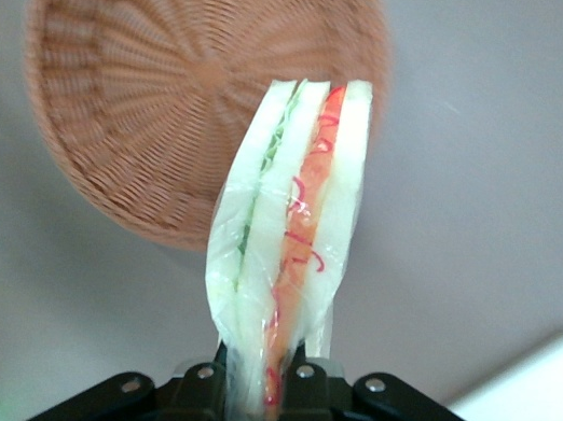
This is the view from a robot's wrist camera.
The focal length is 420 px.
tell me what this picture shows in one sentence a black gripper is holding a wrapped sandwich with green and orange-red filling over a grey surface, with a round brown wicker basket nearby.
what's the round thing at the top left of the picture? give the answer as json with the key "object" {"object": "wicker basket"}
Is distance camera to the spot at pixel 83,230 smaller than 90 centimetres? Yep.
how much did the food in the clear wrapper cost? i can't tell its price from the photo.
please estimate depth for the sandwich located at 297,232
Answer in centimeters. 13.1
